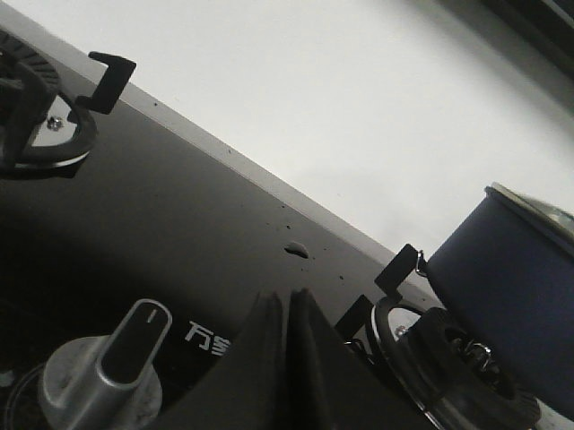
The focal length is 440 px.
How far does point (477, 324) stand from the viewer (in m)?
0.300

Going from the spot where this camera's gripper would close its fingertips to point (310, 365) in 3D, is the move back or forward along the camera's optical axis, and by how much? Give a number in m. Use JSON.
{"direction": "back", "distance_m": 0.039}

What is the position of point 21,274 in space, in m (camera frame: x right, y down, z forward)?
(-0.119, 0.035, 0.200)

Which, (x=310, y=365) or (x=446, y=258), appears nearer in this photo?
(x=310, y=365)

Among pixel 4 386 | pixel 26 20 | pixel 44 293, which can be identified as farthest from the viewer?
pixel 26 20

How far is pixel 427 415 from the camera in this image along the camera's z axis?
12.18 inches

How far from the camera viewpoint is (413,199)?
0.596 m

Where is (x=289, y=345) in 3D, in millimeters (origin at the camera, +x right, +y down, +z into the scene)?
(0, 34, 102)

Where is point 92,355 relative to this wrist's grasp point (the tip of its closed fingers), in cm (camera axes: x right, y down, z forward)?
(-6.2, 1.7, 2.6)

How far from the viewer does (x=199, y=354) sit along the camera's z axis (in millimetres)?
226

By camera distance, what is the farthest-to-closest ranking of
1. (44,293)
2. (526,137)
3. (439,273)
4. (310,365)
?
(526,137)
(439,273)
(44,293)
(310,365)

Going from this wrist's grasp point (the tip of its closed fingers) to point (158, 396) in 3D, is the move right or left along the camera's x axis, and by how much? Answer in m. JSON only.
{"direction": "left", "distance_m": 0.048}

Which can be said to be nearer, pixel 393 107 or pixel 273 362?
pixel 273 362

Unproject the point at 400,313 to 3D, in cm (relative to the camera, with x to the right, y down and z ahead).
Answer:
(10.3, 10.6, 40.3)

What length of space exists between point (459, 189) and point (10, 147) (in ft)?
1.700

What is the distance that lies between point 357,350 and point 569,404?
13.5 cm

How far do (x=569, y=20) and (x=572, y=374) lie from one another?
35.5cm

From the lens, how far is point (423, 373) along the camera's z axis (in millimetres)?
334

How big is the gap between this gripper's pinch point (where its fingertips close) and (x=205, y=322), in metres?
0.145

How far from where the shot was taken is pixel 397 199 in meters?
0.595

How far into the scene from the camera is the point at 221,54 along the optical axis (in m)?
0.517

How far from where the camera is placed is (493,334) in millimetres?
292

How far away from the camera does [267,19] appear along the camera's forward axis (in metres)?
0.503

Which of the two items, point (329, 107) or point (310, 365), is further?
point (329, 107)

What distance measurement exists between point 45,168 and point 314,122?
33.8cm

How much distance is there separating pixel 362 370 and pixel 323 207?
519 mm

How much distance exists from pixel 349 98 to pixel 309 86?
0.166 ft
